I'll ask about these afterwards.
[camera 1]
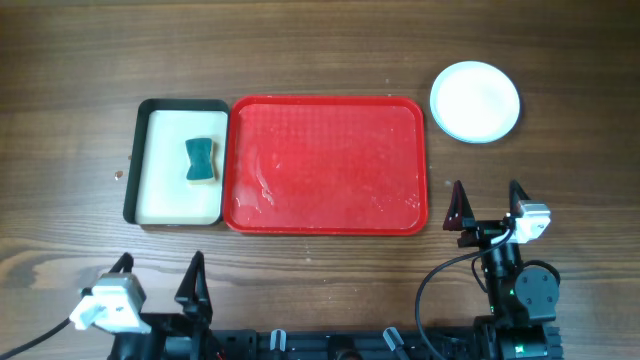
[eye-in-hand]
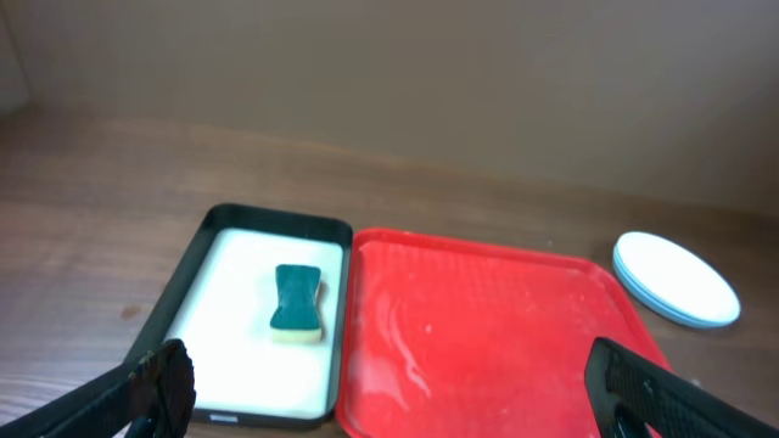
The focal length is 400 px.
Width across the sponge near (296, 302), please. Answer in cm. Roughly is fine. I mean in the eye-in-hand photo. 4
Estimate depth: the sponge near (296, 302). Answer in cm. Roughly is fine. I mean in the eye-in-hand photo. 43
